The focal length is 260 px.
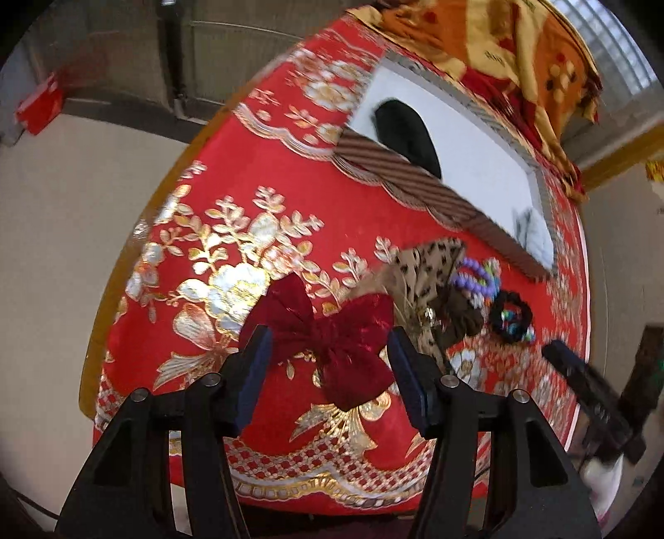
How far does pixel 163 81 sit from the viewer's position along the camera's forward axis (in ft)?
2.35

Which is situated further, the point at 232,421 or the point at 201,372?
the point at 201,372

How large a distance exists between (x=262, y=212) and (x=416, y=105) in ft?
0.85

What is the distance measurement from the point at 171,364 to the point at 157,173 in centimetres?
116.9

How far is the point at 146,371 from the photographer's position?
133 millimetres

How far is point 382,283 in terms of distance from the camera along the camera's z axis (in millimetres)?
195

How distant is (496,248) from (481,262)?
31 millimetres

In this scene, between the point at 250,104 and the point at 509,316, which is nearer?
the point at 250,104

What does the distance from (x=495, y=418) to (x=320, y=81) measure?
0.33 m

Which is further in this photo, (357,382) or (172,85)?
(172,85)

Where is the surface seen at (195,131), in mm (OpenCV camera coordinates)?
(-667, -703, 1019)

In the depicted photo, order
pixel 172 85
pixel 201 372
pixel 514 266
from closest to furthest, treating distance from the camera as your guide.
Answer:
pixel 201 372 → pixel 514 266 → pixel 172 85

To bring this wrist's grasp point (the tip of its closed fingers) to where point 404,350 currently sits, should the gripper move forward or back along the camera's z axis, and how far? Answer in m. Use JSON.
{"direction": "back", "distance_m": 0.034}

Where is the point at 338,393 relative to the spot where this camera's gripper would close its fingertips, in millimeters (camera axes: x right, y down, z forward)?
(7, 48, 28)

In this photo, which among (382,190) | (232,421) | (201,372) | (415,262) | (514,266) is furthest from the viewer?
(514,266)

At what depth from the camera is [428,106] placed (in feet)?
0.93

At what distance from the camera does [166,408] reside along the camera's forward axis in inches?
2.54

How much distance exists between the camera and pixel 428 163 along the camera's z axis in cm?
19.1

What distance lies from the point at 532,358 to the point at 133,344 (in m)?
0.42

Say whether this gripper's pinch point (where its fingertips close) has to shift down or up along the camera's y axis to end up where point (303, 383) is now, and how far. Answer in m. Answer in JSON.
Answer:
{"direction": "down", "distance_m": 0.043}

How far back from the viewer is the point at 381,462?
6.48 inches

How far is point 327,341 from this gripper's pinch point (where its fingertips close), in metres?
0.03

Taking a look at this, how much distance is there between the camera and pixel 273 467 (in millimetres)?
143

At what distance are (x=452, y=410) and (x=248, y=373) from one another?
69mm

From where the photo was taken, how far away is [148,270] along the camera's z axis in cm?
14.3

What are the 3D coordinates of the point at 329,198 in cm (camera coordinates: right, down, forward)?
(0.1, -5.9, 20.4)

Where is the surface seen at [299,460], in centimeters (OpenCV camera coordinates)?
(-2.1, 13.9, 15.0)
